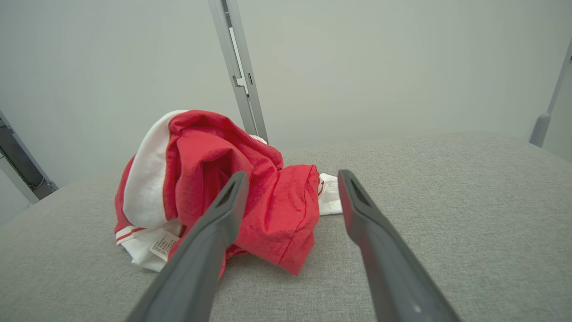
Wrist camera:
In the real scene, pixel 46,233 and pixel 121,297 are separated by 10.0 in, point to point.
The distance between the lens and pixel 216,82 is 28.7 in.
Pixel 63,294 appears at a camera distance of 9.6 in.
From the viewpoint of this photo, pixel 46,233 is 13.8 in away.
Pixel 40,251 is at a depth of 12.4 in.
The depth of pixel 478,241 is 8.5 in.
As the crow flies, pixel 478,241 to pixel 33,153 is 58.3 in.
